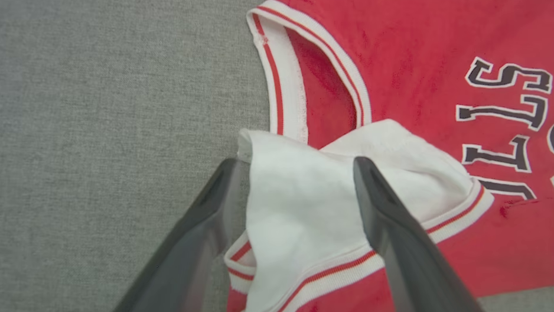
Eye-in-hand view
The depth of the spot at pixel <529, 49> is 204 mm.
The depth of the spot at pixel <374, 139> is 157 mm.
The depth of the spot at pixel <219, 160> is 165 mm.
The depth of the spot at pixel <26, 209> is 149 mm.
The depth of the spot at pixel <321, 78> is 178 mm.
